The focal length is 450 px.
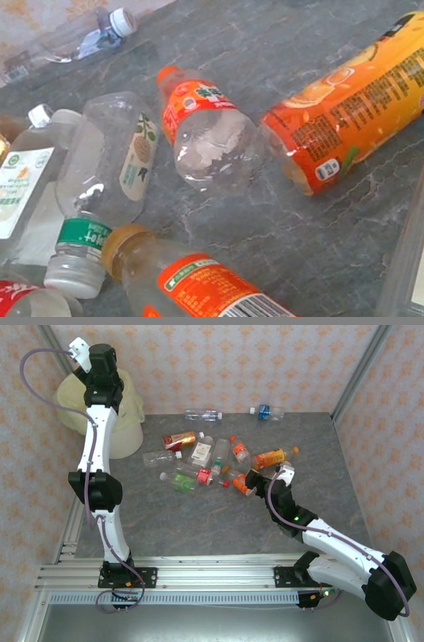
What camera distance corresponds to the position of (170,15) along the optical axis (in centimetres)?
53.2

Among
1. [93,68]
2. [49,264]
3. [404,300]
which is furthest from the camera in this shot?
[93,68]

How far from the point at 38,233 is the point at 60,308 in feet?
0.237

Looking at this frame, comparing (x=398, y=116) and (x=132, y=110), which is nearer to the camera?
(x=398, y=116)

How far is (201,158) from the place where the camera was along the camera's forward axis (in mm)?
298

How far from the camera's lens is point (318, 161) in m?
0.265

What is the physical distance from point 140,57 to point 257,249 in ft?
0.965

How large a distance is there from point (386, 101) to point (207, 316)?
160 millimetres

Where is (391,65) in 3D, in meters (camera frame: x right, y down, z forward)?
(0.108, -0.056, 0.266)

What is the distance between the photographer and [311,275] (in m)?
0.277

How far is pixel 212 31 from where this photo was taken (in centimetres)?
47.5

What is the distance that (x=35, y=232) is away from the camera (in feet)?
1.124

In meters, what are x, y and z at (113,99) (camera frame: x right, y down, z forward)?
(-0.084, -0.050, 0.374)

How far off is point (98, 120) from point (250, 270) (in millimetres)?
175

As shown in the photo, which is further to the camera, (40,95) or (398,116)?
(40,95)

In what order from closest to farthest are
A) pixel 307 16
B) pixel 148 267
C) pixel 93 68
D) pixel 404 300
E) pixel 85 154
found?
pixel 404 300 < pixel 148 267 < pixel 85 154 < pixel 307 16 < pixel 93 68

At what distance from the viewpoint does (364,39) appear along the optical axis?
371 mm

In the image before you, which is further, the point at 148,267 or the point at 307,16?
the point at 307,16

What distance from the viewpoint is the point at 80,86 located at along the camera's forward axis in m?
0.527

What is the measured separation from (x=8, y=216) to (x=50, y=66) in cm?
25.3

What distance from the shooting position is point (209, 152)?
29.9cm

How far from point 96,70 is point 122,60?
0.038 meters

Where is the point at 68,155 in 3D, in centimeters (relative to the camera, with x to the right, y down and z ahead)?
(-11.6, -0.3, 36.0)
